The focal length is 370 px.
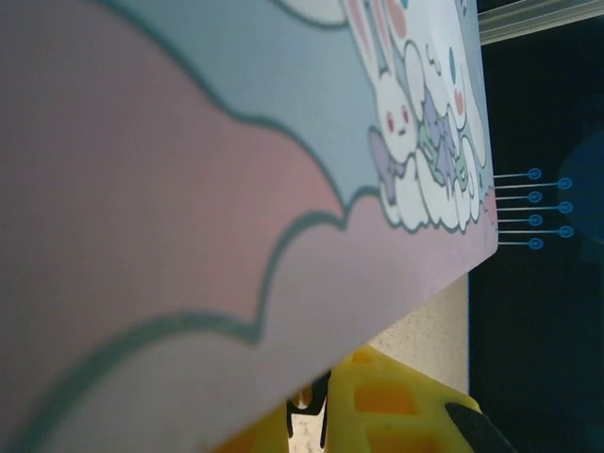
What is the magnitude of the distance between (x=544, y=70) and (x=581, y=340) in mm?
421

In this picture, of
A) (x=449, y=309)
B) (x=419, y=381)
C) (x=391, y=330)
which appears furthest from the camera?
(x=449, y=309)

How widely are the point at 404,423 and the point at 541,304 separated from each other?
0.626 metres

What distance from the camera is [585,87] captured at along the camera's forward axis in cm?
55.3

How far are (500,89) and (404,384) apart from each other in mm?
686

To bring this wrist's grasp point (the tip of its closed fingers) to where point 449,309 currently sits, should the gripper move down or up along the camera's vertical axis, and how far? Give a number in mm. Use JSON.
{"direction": "down", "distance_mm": 68}

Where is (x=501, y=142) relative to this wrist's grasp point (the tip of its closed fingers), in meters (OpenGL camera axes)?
(0.334, 0.175, -0.519)

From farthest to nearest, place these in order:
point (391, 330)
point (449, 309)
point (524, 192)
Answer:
point (524, 192) → point (449, 309) → point (391, 330)

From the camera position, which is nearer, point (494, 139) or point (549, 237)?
point (549, 237)

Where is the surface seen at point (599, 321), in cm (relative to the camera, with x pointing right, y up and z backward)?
(42.9, -13.7, -52.3)

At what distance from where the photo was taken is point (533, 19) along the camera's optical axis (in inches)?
22.77

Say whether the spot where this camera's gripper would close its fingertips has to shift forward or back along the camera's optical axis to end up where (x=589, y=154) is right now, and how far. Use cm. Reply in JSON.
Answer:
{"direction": "forward", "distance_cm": 45.2}

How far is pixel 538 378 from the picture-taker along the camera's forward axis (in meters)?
0.558

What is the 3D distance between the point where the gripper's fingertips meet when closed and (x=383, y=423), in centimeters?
3.8

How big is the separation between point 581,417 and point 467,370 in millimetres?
167

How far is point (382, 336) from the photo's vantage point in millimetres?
260

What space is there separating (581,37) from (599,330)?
1.449ft

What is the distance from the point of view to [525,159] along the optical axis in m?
0.591

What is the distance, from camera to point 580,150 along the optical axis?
55.1 cm

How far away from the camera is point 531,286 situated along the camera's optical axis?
1.880 feet

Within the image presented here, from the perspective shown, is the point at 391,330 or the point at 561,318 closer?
the point at 391,330

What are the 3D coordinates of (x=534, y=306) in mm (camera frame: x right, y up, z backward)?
(364, -125, -568)

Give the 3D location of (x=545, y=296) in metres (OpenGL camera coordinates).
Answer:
(0.375, -0.109, -0.562)

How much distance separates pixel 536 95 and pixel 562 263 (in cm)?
27.1

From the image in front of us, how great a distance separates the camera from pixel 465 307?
0.544 m

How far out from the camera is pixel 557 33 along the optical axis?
1.891ft
